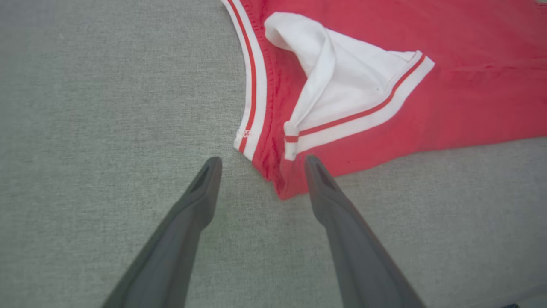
<question>Between the folded white sleeve near <342, 86> and the garment near <448, 86>, which is further from where the shot was taken? Return JSON.</question>
<answer>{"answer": "garment"}</answer>
<question>i need the depth for the cushion near <85, 128>
Give it in cm. Return JSON.</question>
<answer>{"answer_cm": 14.4}</answer>
<question>how far apart pixel <162, 49> and the folded white sleeve near <342, 86>
Give it in cm. Return JSON.</question>
<answer>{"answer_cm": 15.0}</answer>
<question>What's the depth to pixel <463, 15>? Give it in cm. Return JSON.</question>
<answer>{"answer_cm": 22.3}</answer>
<question>Range to pixel <170, 100>? Give it in cm. Return JSON.</question>
<answer>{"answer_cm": 15.7}</answer>
<question>Depth reading at pixel <415, 56>? Give it in cm. Return JSON.</question>
<answer>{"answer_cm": 16.4}</answer>
<question>9.9 cm: is pixel <440, 87> farther than that from the camera? Return JSON.</question>
<answer>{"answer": true}</answer>
